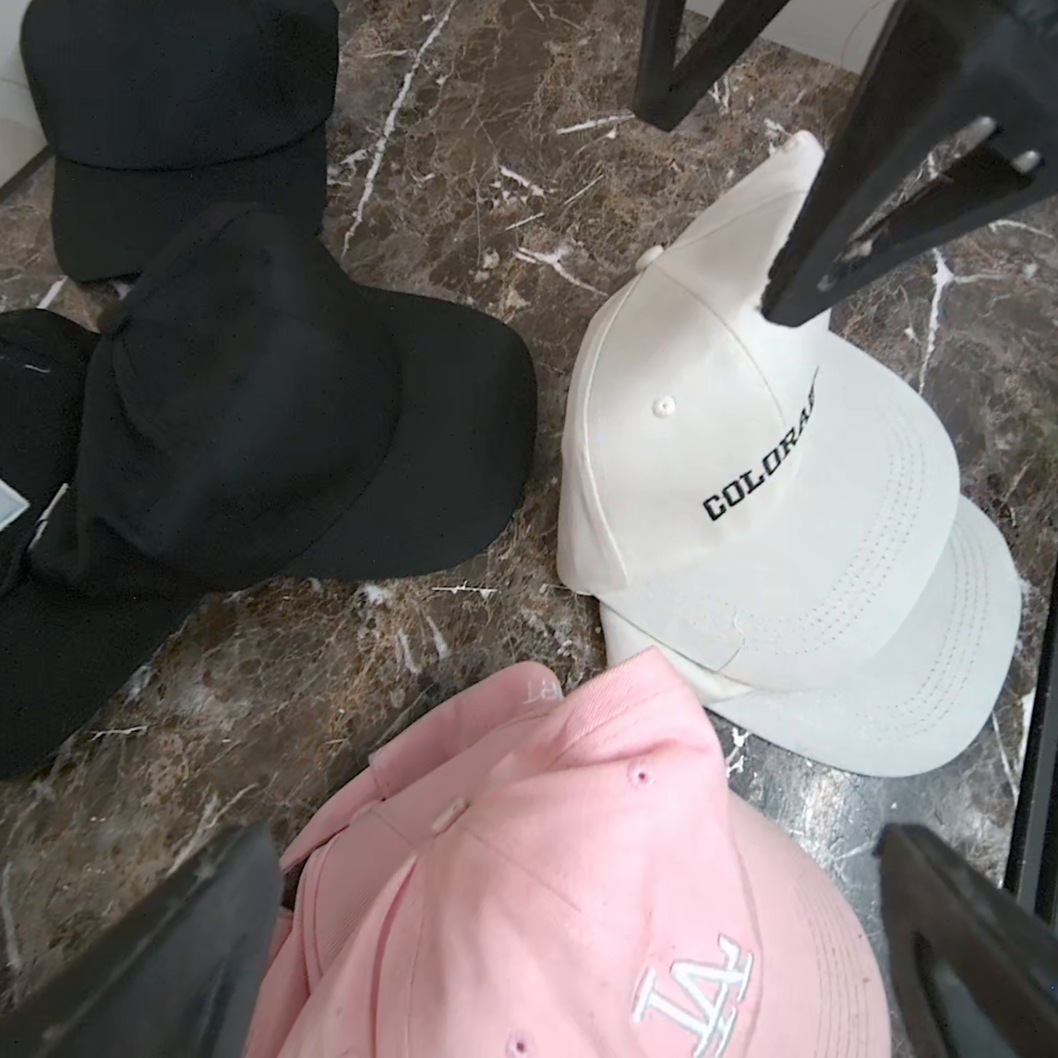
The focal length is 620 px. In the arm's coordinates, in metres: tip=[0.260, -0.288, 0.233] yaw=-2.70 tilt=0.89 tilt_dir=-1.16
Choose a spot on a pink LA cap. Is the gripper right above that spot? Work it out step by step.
Pink LA cap: at (552, 898)
Going straight down, the gripper lands at: (560, 824)
Offset right in the picture ≈ -0.003 m
Offset up in the picture ≈ -0.018 m
Picture right, in the arm's axes = (cos(yaw), sin(yaw)) = (cos(-2.70), sin(-2.70)) = (-0.904, -0.427)
Picture up, in the arm's axes = (-sin(yaw), cos(yaw)) = (0.427, -0.904)
Move = offset right · picture right + offset up · picture up = -0.003 · (-0.904, -0.427) + (-0.018) · (0.427, -0.904) = (-0.005, 0.018) m
Goal = tip + move = (0.260, -0.288) + (-0.005, 0.018) = (0.255, -0.270) m
Length of the move = √((-0.005)² + 0.018²) = 0.019 m
Lined up (within 0.02 m)? 0.019 < 0.02, so yes
